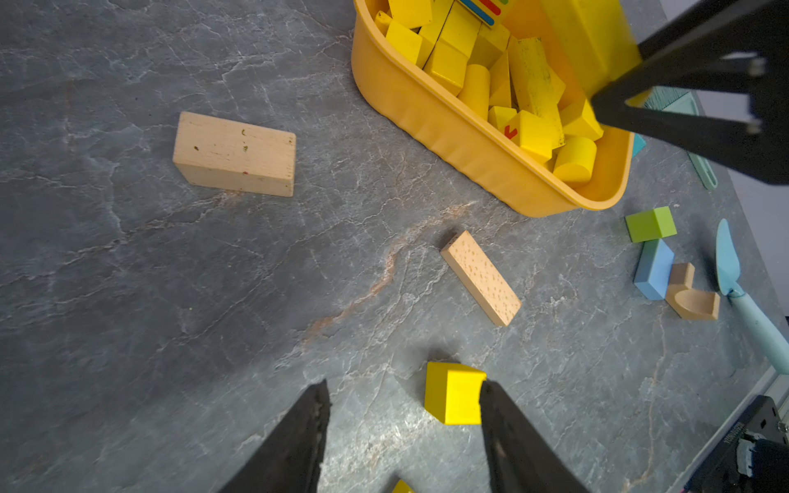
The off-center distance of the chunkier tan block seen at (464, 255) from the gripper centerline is 2 in right.
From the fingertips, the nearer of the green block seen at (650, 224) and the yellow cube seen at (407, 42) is the yellow cube.
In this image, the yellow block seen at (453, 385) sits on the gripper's right.
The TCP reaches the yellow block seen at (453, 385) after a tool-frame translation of 1 in right, 3 in down and 2 in forward.
